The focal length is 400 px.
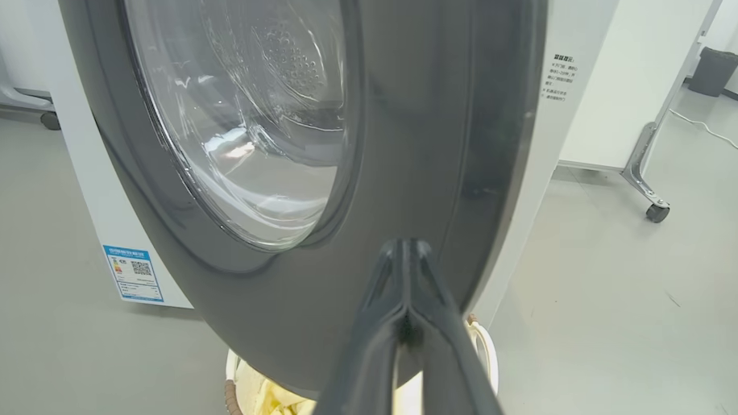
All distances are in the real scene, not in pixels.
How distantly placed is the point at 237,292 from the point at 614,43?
1.125m

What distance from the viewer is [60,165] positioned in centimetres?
100.1

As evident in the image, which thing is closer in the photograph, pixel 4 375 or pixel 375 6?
pixel 375 6

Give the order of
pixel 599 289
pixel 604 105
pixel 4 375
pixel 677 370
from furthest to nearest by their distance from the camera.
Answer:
pixel 604 105 → pixel 599 289 → pixel 677 370 → pixel 4 375

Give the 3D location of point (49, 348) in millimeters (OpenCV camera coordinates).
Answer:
(-460, 204, 599)

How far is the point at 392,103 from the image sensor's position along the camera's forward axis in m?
0.134

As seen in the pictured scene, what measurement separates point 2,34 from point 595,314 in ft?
5.330

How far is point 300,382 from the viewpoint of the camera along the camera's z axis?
0.916 ft

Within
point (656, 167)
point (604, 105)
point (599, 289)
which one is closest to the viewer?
point (599, 289)

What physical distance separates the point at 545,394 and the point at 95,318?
709mm

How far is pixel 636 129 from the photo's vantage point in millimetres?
1116

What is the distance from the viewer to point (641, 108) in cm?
108.1

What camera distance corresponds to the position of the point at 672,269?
2.903ft

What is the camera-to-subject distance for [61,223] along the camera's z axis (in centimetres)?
82.7

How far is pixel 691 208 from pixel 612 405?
0.905 metres

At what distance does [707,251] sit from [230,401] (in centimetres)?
117.4

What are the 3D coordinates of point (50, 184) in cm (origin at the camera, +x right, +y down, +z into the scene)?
(-71.7, -5.1, 93.0)

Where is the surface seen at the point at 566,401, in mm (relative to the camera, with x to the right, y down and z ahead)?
(303, 299, 587)

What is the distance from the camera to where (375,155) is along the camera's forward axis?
149mm

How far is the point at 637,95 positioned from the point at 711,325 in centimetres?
65.3

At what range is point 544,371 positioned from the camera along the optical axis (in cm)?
63.0

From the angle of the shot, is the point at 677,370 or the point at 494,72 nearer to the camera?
the point at 494,72

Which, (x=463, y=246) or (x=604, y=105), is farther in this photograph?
(x=604, y=105)
